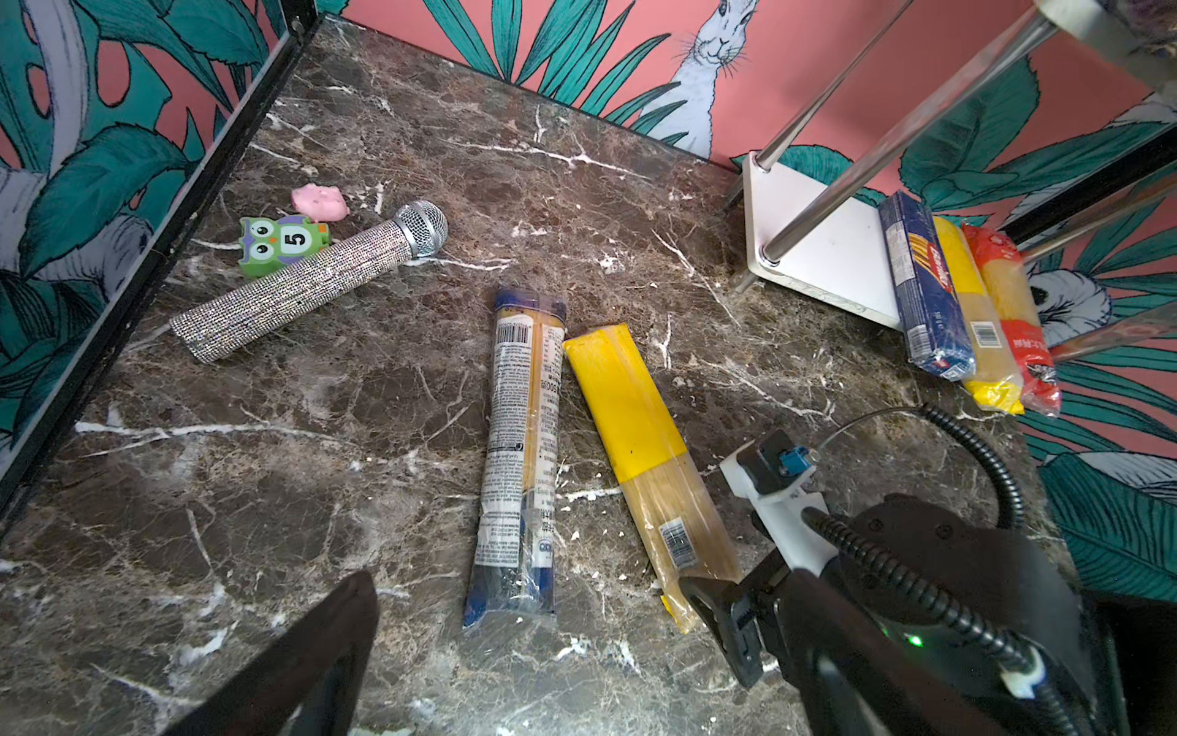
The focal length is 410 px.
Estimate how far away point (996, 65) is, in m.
0.299
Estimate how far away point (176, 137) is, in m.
0.404
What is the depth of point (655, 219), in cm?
56.9
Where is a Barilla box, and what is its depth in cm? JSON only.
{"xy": [938, 343], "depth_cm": 49.8}
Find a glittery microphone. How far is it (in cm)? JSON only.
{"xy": [230, 320], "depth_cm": 32.0}
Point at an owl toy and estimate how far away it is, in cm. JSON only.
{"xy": [292, 238], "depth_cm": 37.9}
